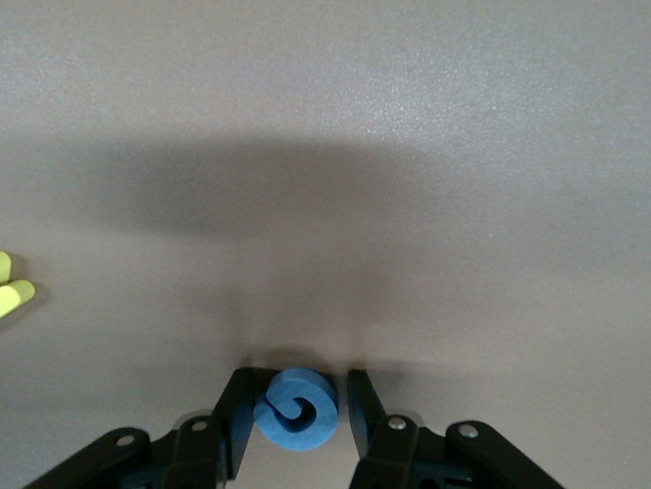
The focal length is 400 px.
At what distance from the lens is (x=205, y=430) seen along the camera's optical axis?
11.3 centimetres

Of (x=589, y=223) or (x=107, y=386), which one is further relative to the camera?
(x=107, y=386)

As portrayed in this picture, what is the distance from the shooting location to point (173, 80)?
12.8cm

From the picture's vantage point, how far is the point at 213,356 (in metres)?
0.152

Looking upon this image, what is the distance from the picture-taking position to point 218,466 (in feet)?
0.306

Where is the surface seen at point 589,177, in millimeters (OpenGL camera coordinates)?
(87, 23, -130)

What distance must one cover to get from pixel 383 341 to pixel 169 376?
85mm

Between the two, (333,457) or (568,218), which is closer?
(568,218)

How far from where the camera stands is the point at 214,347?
15.1cm

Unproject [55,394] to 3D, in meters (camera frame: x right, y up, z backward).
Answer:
(-0.111, -0.061, -0.159)

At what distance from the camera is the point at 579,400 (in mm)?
149

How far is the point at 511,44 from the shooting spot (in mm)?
122

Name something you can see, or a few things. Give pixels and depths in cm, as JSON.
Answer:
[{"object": "curled blue foam letter", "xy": [296, 408], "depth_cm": 14.9}]

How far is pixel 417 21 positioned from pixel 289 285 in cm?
9.6

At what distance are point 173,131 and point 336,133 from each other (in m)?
0.055

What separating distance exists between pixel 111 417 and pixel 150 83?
0.132 m

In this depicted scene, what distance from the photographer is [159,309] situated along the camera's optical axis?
14.8 cm
